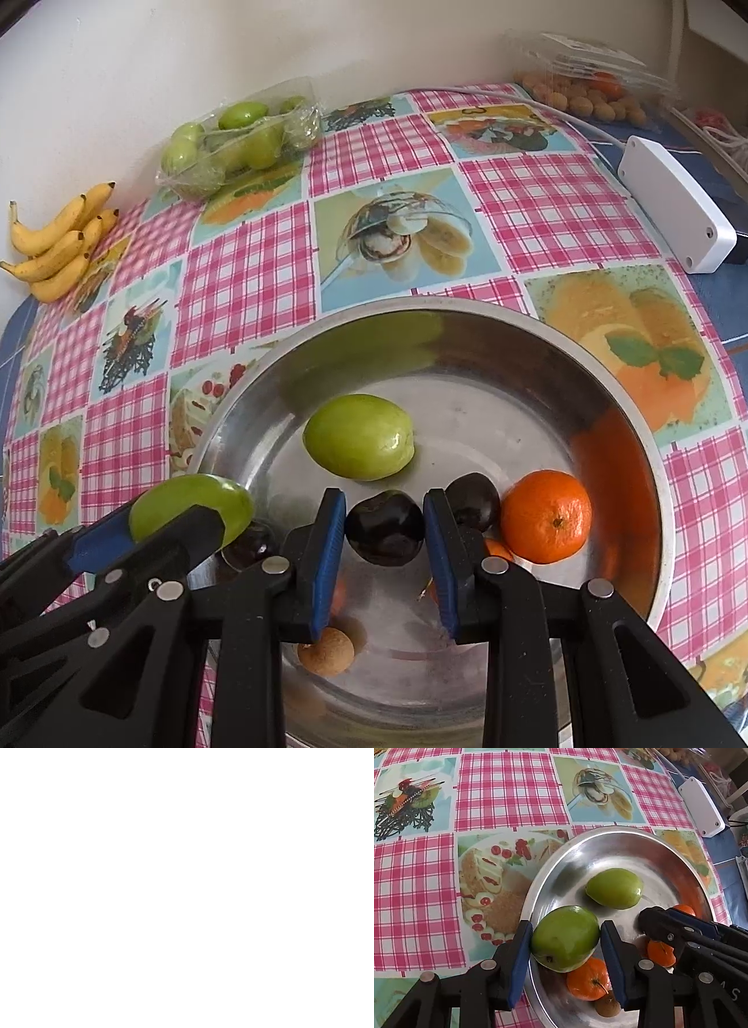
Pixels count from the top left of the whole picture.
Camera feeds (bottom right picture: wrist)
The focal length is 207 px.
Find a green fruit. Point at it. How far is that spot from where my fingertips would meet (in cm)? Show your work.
Where the fingertips would meet: at (564, 926), depth ≈ 13.1 cm
Green fruit: at (565, 938), depth ≈ 10.1 cm
Ahead = object depth − fingertip depth = 10.1 − 13.1 = -3.0 cm
Right of the fingertips ≈ 0.0 cm
Down from the fingertips ≈ -0.2 cm
Distance = √(ahead² + right² + down²) = √((-3.0)² + 0.0² + (-0.2)²) = 3.0 cm
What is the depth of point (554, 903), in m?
0.181
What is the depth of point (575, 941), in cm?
10.2
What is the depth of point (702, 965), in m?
0.071
